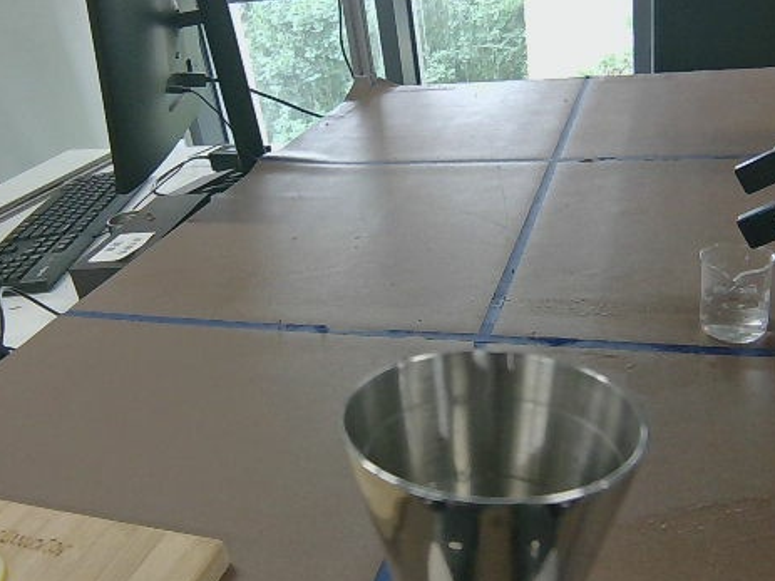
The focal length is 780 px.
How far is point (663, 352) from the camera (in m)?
0.55
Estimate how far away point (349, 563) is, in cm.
41.4
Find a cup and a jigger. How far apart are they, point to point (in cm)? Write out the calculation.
Cup: at (737, 273), depth ~ 56.6 cm
Jigger: at (487, 509), depth ~ 18.2 cm
Gap in the image plane ~ 21.9 cm
Depth gap = 56.6 - 18.2 = 38.4 cm
Straight-line distance = sqrt(gap in the image plane**2 + depth gap**2) = sqrt(21.9**2 + 38.4**2) = 44.2 cm
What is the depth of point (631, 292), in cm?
63.4
